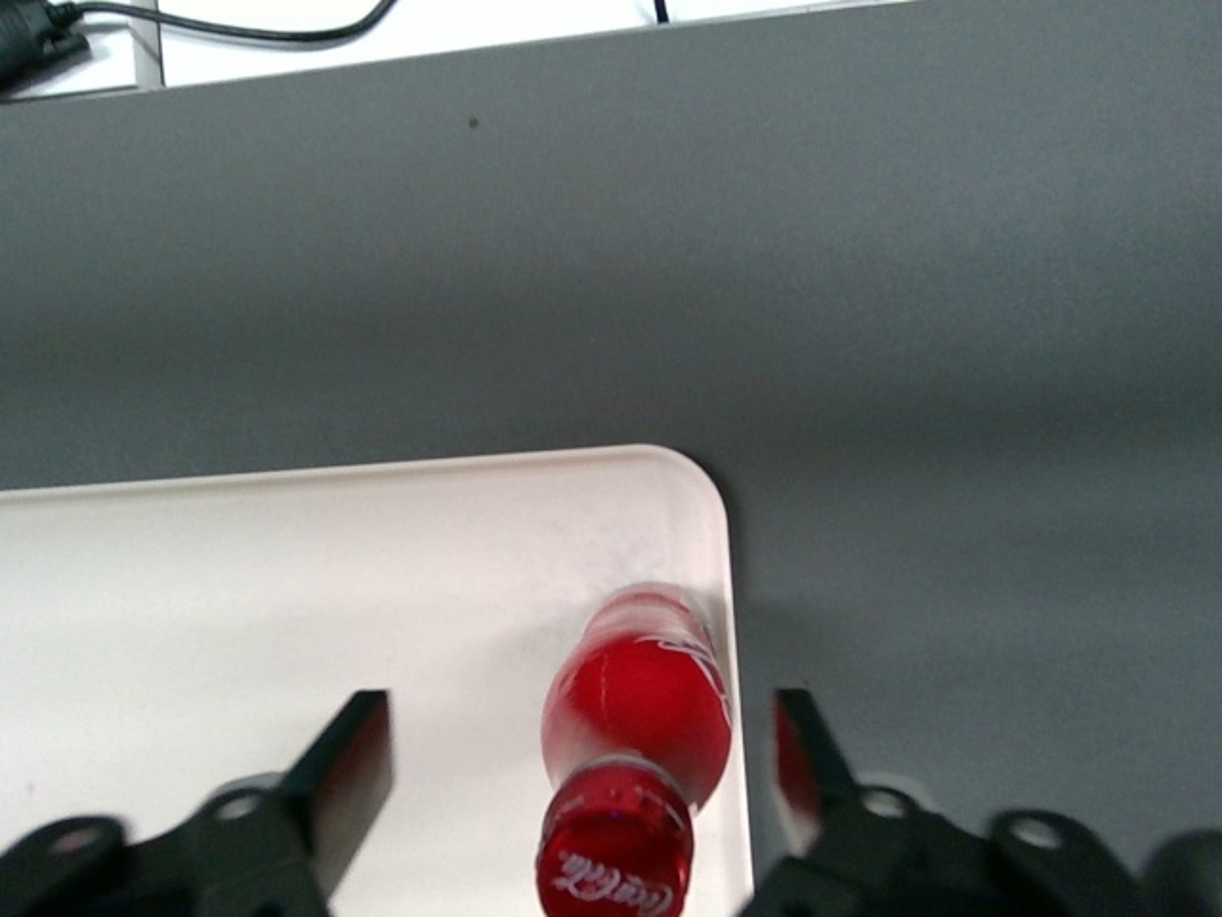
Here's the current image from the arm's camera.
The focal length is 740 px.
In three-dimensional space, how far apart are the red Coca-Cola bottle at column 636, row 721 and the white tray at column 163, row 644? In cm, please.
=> ~23.5 cm.
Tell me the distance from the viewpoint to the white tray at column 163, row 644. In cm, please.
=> ~30.5 cm.
